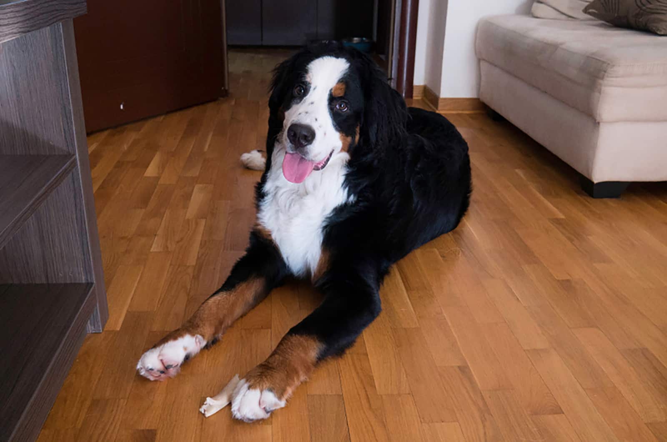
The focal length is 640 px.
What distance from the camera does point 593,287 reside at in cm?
197

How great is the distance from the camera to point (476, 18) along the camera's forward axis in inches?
152

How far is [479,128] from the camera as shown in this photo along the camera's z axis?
12.1 ft

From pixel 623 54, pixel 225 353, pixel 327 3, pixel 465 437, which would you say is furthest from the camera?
pixel 327 3

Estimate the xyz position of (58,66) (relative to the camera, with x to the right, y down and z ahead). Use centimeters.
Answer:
(-62, -35, 144)

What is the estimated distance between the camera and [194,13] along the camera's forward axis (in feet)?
12.9

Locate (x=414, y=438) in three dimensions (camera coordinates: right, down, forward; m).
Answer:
(0.17, 0.46, 1.33)

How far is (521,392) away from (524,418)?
0.30ft

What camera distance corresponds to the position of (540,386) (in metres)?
1.51

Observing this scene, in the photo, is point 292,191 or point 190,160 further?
point 190,160

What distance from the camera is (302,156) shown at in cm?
167

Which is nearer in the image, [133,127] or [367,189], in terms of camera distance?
[367,189]

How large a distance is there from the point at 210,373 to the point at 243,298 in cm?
26

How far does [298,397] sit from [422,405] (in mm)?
282

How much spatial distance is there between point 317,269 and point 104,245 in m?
0.81

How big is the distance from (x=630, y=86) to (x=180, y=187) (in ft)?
6.01

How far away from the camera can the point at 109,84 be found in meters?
3.44

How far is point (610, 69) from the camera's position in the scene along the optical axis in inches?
95.5

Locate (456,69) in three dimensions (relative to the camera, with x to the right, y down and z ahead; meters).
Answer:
(0.76, -0.94, 3.96)

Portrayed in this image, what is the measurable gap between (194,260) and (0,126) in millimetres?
749

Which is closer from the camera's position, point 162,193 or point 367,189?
point 367,189

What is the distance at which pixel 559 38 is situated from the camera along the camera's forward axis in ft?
9.59

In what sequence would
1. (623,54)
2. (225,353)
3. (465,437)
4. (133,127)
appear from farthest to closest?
(133,127) > (623,54) > (225,353) > (465,437)
